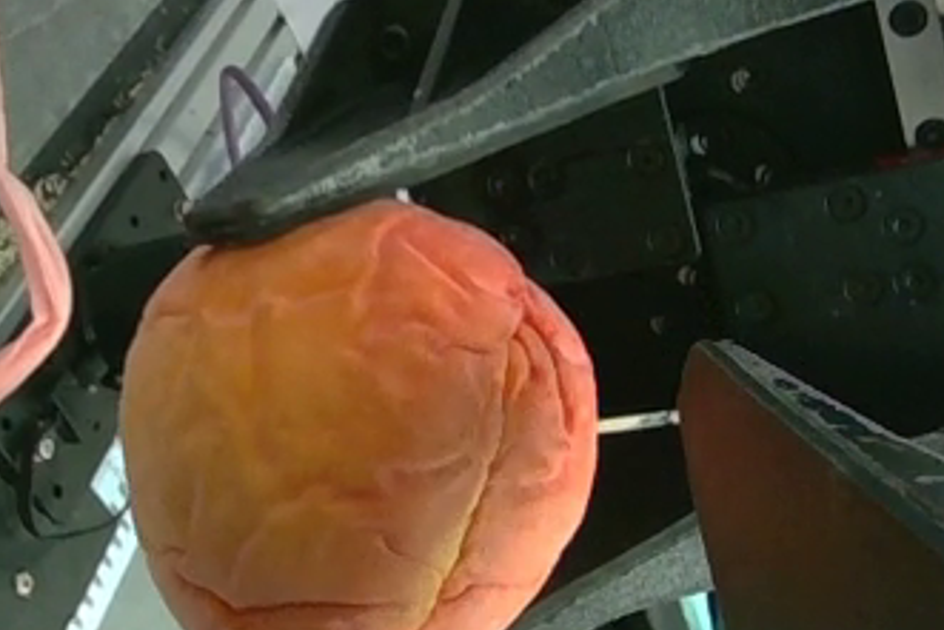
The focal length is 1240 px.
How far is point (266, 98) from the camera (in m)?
0.77
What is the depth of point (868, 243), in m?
0.20
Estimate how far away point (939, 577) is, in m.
0.09
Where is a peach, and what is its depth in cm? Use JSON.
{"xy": [357, 411], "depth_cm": 14.3}
